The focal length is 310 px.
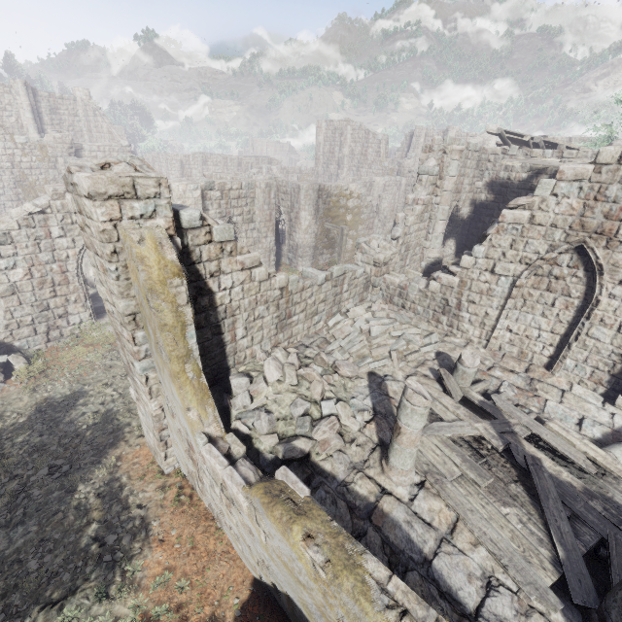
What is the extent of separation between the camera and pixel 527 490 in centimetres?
634

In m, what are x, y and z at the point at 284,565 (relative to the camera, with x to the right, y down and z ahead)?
(-0.41, 3.94, 4.82)

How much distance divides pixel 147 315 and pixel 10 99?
3979cm

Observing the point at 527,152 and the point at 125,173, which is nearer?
the point at 125,173

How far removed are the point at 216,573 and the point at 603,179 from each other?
1306cm

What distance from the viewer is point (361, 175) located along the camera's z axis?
4094cm

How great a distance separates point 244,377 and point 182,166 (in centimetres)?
3629

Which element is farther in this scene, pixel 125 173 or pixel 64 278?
pixel 64 278

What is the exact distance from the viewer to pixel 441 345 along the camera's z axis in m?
11.1

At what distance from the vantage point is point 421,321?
1277 cm

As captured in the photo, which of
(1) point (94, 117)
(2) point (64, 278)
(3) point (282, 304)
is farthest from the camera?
(1) point (94, 117)

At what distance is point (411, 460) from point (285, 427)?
286 cm

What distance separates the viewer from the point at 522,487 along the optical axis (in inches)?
252

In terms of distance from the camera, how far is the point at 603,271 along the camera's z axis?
857 cm

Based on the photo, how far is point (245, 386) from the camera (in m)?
8.14

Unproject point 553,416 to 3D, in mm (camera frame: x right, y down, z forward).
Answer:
(6615, 2877, 8484)

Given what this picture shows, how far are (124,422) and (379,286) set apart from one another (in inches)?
422

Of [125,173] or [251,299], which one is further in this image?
[251,299]

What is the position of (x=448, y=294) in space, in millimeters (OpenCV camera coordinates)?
(5172, -603, 11695)

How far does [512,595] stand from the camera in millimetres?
4922

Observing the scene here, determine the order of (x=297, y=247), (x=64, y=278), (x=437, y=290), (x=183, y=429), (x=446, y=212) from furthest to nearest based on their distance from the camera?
(x=297, y=247)
(x=446, y=212)
(x=64, y=278)
(x=437, y=290)
(x=183, y=429)

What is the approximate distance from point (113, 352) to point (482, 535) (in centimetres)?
1396

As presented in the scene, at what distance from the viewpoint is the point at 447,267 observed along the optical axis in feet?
38.9
